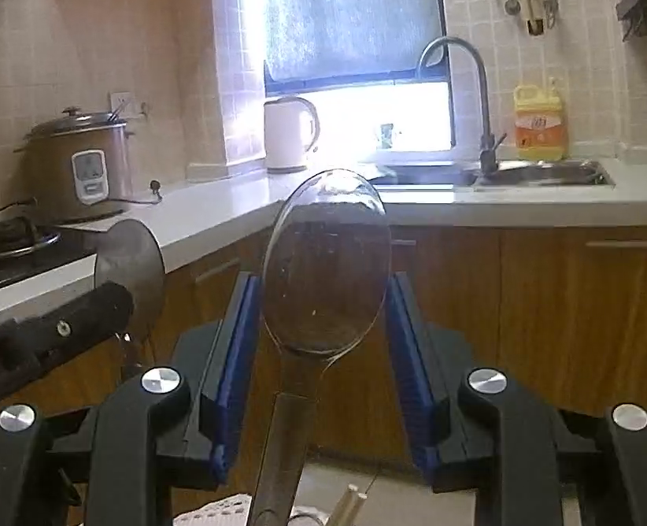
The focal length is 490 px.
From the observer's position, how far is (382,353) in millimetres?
1162

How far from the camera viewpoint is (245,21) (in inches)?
60.52

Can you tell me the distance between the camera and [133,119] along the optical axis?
1402mm

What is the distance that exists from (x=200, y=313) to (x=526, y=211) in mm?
665

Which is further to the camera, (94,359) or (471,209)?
(471,209)

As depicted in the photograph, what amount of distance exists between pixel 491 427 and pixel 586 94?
1.471 meters

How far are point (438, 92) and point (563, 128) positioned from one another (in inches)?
16.88

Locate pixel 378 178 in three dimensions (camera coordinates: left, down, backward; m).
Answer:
(-0.151, -0.231, -1.318)

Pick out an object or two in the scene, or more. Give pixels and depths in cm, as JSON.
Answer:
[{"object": "white counter", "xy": [525, 204], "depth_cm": 88.7}]

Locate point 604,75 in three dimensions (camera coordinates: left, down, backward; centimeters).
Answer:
(-84.0, -51.6, -118.1)

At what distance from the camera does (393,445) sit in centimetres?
126.0

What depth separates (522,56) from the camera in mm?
1278

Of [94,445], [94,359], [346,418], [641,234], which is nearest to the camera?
[94,445]

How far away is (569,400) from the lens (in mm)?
990

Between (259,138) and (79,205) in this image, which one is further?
(259,138)

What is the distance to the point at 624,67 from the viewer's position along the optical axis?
41.39 inches

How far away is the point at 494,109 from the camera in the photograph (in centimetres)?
137.5

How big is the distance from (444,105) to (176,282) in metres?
1.044
